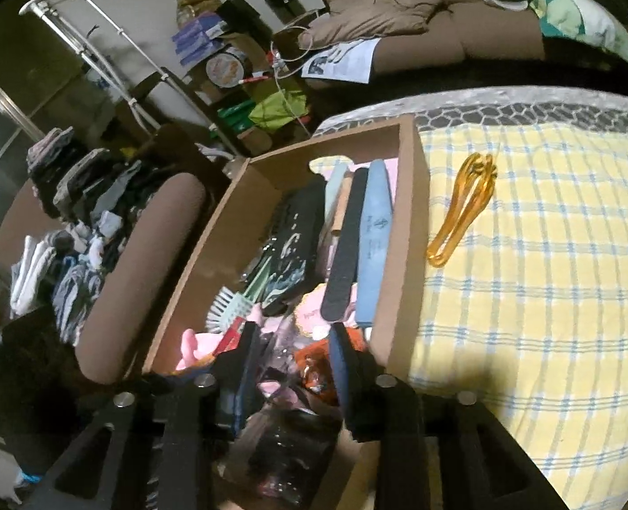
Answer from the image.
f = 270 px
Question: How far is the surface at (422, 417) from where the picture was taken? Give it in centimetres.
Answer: 5.9 cm

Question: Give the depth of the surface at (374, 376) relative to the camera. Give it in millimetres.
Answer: 79 mm

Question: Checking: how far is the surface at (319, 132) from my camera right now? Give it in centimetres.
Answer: 49.7 cm

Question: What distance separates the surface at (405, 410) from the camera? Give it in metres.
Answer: 0.062 m

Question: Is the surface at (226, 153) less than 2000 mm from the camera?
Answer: Yes

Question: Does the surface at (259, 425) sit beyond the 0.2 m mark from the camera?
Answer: No

